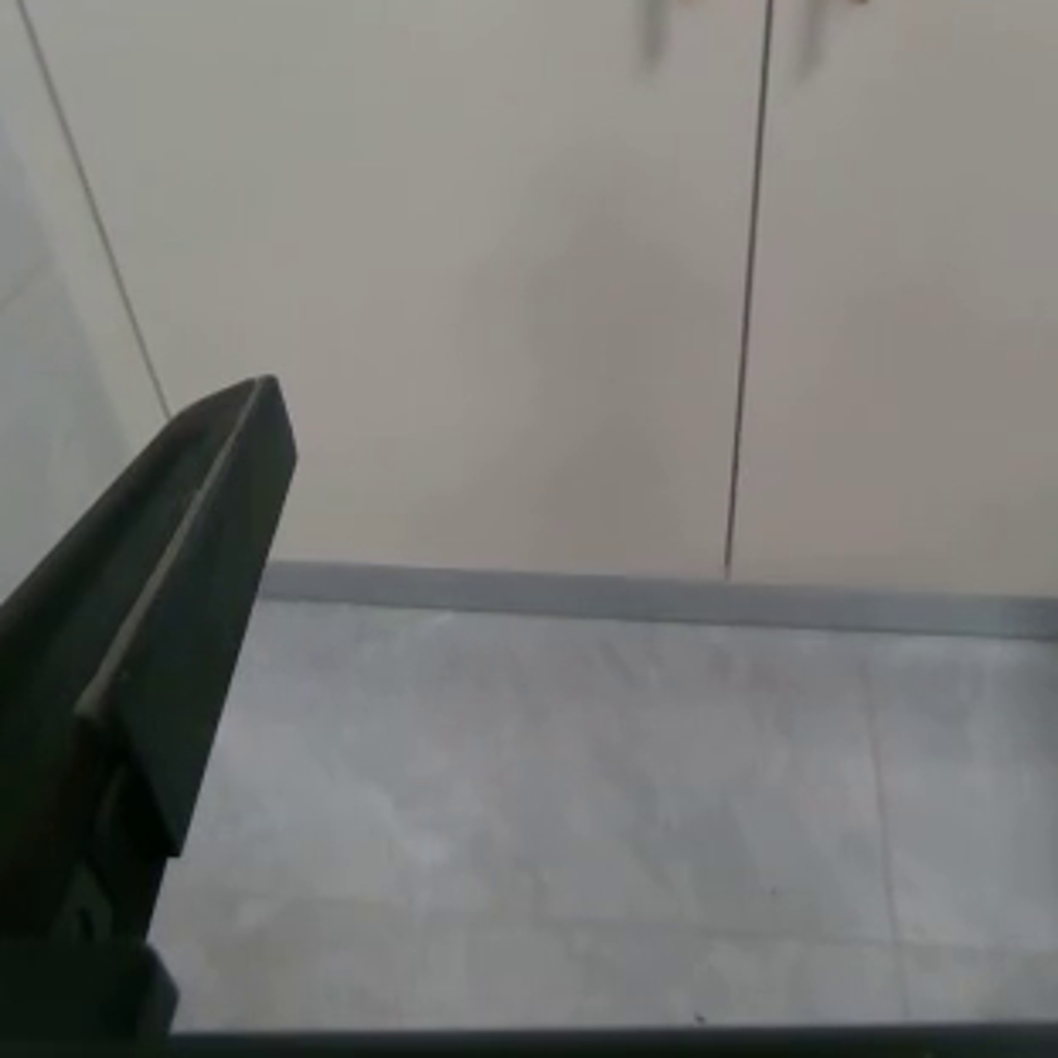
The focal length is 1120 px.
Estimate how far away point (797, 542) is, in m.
0.88
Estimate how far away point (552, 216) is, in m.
0.69
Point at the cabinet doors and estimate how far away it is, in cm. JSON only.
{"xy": [420, 175], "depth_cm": 67.5}
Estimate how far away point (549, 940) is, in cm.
79.4
